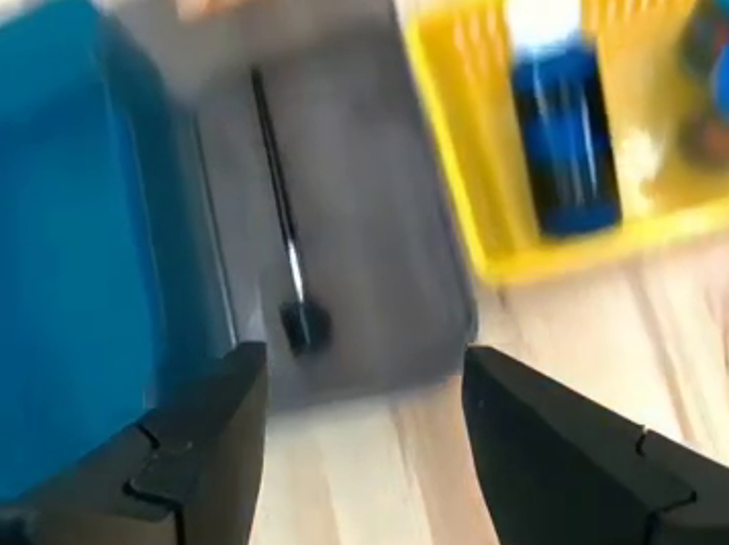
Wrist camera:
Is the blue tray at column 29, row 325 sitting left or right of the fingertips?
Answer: Looks like left.
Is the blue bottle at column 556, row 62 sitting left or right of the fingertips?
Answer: Looks like right.
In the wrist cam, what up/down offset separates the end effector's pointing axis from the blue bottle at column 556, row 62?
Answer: Estimate: 3.7 centimeters up.
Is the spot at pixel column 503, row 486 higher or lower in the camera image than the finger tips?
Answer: The spot at pixel column 503, row 486 is lower in the camera image.
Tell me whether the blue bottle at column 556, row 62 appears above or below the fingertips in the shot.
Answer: The blue bottle at column 556, row 62 appears above the fingertips in the shot.
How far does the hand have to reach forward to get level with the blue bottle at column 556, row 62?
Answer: Something like 16.2 centimeters.
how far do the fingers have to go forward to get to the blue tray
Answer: 25.9 centimeters along the approach axis.
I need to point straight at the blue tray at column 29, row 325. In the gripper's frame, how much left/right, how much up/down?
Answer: The gripper should go 17.5 centimeters left and 12.1 centimeters down.
